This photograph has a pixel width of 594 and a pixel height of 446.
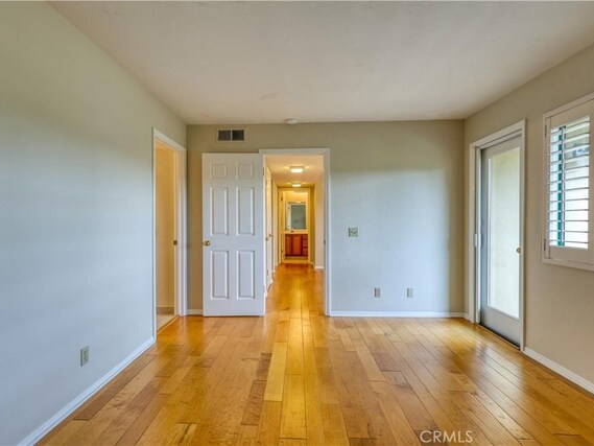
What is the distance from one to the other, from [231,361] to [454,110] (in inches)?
140

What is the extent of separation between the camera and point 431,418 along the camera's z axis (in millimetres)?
2026

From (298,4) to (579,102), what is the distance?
2159mm

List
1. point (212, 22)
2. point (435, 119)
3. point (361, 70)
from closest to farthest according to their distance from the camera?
point (212, 22) < point (361, 70) < point (435, 119)

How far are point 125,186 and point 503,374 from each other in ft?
11.2

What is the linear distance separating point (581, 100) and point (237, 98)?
2.82m

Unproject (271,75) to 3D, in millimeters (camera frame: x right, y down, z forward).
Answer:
(-218, -1256, 2775)

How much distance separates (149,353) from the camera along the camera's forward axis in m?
2.92

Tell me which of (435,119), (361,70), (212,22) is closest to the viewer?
(212,22)

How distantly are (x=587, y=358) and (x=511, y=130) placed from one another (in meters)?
2.03

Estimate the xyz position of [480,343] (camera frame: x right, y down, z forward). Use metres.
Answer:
(1.81, 1.18, 3.29)

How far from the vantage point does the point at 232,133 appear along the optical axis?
13.8 ft

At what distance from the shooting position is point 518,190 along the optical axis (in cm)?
328

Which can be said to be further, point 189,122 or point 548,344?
point 189,122

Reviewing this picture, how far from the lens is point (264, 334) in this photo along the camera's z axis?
11.4ft

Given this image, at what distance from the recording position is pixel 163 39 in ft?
7.16

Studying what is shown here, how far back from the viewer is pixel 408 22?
206cm

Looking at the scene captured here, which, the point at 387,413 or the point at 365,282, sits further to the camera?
the point at 365,282

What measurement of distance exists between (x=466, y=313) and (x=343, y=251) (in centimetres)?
168

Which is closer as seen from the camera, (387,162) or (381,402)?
(381,402)

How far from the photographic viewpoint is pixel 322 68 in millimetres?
2653

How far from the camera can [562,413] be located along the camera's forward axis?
211 cm

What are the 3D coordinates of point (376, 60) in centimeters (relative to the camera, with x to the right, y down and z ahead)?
(61, -125, 254)
